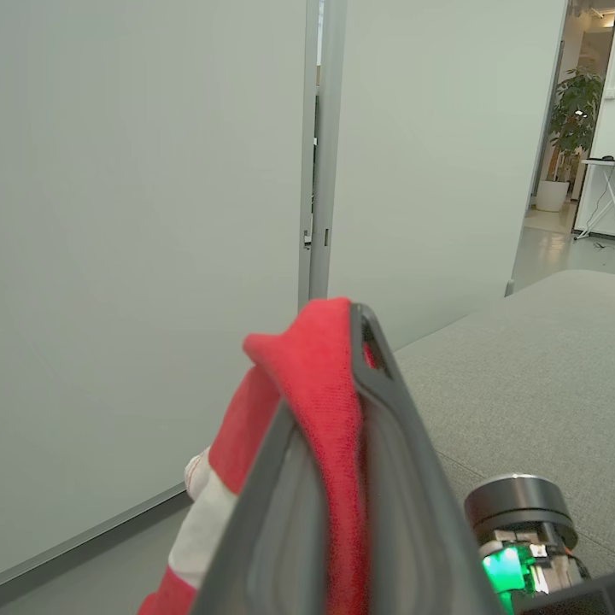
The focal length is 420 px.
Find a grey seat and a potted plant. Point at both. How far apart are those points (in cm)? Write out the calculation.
Grey seat: at (608, 385), depth: about 56.2 cm
Potted plant: at (577, 125), depth: about 398.4 cm
Gap across the image: about 264.8 cm
Depth gap = 398.4 - 56.2 = 342.2 cm
Straight-line distance = sqrt(gap across the image^2 + depth gap^2) = sqrt(264.8^2 + 342.2^2) = 432.7 cm
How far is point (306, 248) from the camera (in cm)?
79.8
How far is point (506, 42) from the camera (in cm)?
105.4
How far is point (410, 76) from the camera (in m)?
0.845
